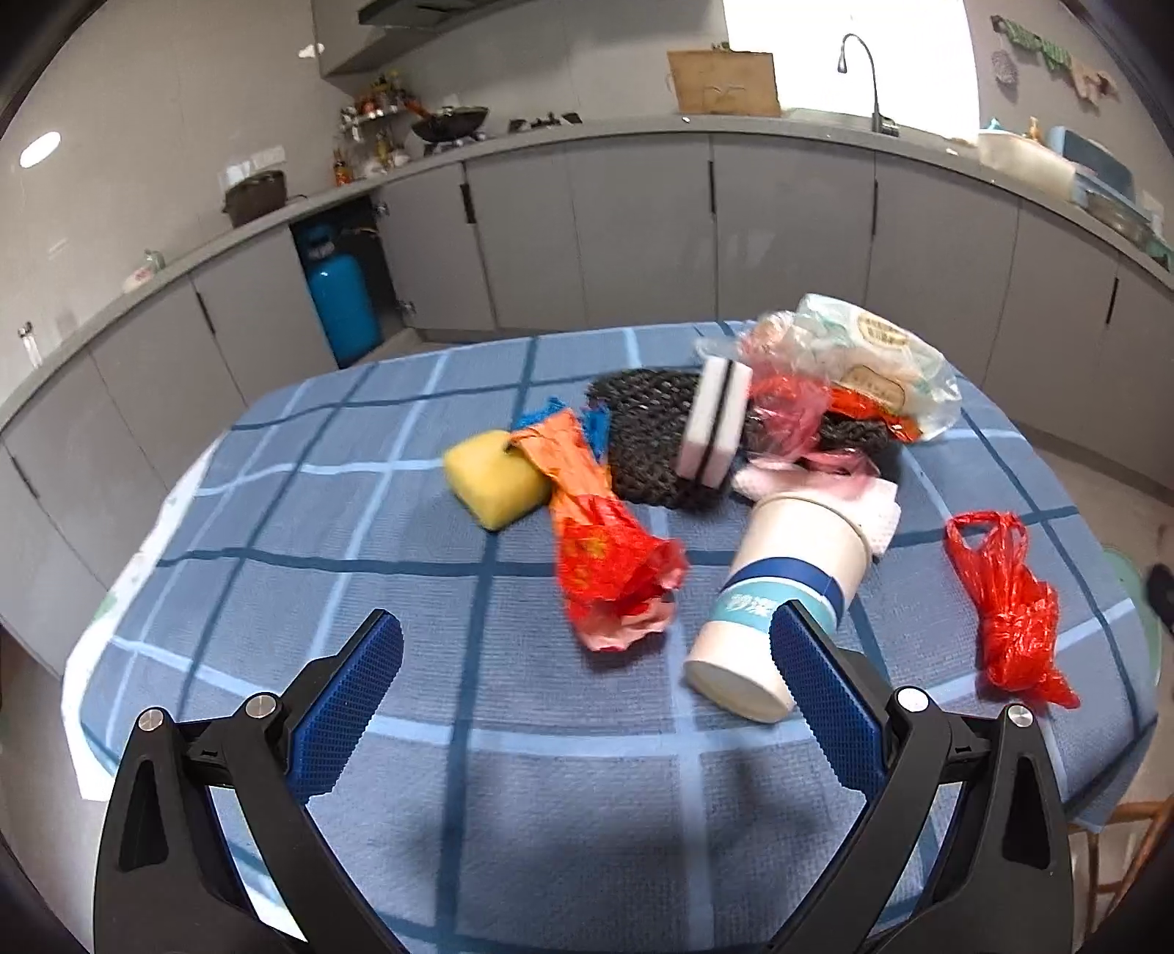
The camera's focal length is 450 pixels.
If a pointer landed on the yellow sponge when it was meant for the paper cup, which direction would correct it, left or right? Right.
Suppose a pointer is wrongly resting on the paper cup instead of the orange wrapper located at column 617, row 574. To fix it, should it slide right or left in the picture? Left.
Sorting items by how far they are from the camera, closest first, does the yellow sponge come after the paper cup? Yes.
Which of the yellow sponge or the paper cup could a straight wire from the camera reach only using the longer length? The yellow sponge.
